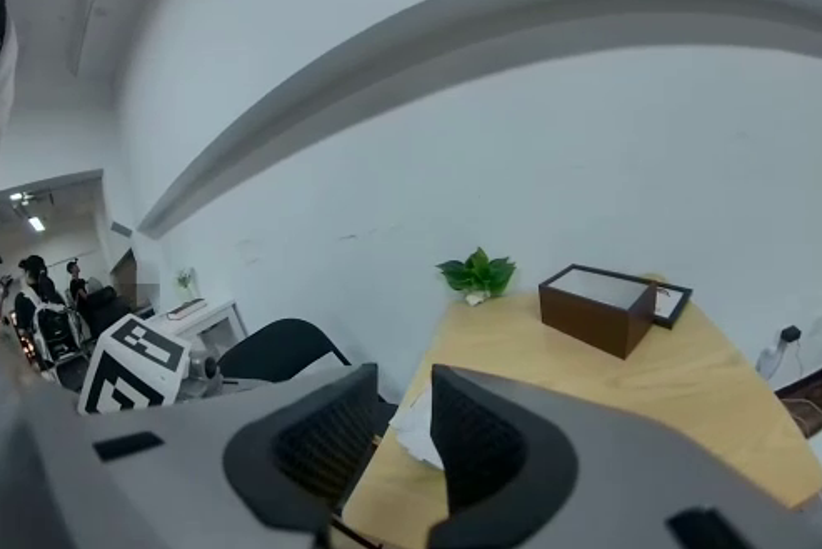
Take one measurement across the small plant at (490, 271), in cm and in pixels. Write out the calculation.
Actual span ~ 18.5 cm
Opposite edges: (452, 286), (513, 263)
Apparent span = sqrt((513 - 452)**2 + (286 - 263)**2) = 65 px
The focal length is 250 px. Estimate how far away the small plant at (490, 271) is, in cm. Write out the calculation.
Depth = focal length * actual span / apparent span = 250 * 18.5 / 65 = 71.2 cm
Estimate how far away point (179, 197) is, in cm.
135.1
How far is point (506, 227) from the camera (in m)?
0.660
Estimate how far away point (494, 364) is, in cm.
45.3
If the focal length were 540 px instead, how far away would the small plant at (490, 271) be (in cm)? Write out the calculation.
Depth = focal length * actual span / apparent span = 540 * 18.5 / 65 = 153.7 cm
